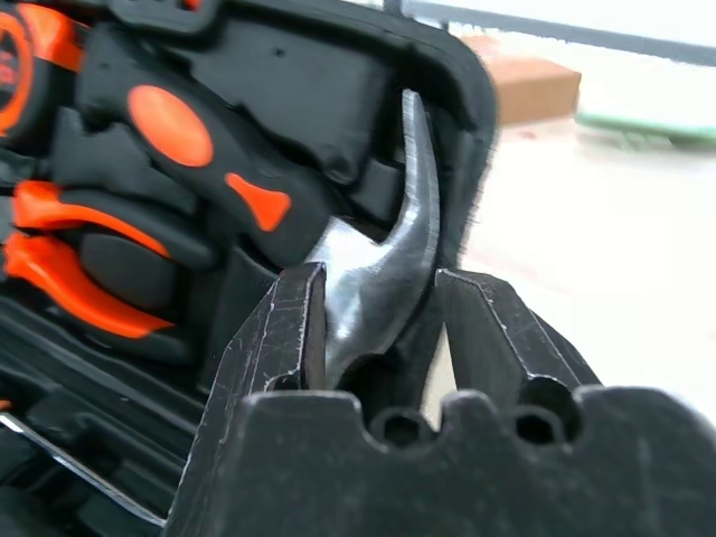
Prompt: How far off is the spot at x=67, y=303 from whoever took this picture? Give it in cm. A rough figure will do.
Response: 16 centimeters.

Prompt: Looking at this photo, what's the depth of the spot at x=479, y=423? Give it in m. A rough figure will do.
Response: 0.06 meters.

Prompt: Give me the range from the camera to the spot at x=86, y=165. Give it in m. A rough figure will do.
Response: 0.15 meters.

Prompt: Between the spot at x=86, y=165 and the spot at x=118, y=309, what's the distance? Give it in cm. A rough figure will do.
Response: 5 centimeters.

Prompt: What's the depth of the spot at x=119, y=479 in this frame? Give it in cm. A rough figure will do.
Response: 13 centimeters.

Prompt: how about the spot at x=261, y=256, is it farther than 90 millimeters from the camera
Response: Yes.

